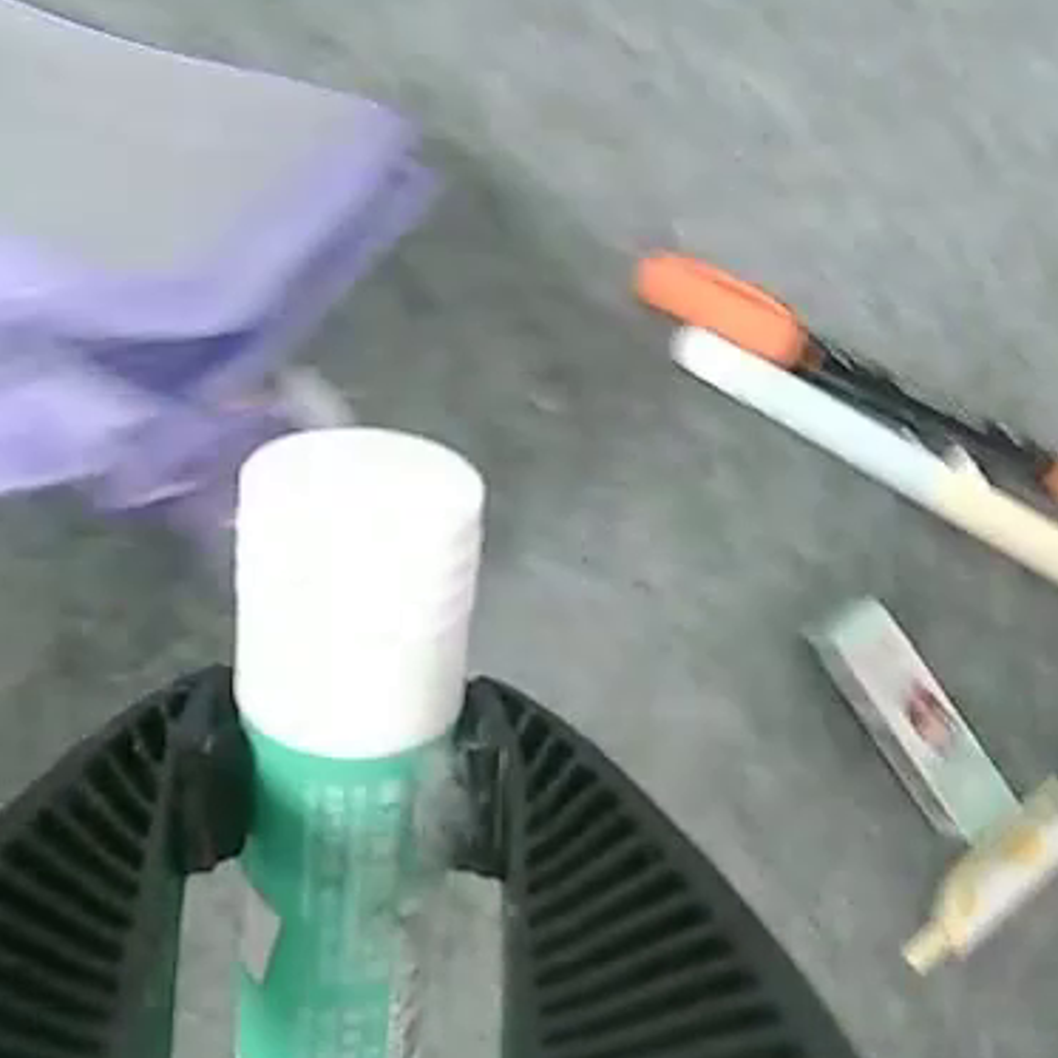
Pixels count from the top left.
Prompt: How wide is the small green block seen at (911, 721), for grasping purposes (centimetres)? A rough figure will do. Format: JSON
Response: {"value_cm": 2}

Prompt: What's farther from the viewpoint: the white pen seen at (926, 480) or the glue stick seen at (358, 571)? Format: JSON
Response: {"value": "white pen"}

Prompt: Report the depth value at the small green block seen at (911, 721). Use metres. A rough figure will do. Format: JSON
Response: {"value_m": 0.30}

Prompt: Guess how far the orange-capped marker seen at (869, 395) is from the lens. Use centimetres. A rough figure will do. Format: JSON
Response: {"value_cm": 32}

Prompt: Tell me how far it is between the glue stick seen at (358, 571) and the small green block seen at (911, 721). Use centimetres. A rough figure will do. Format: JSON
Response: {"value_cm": 23}

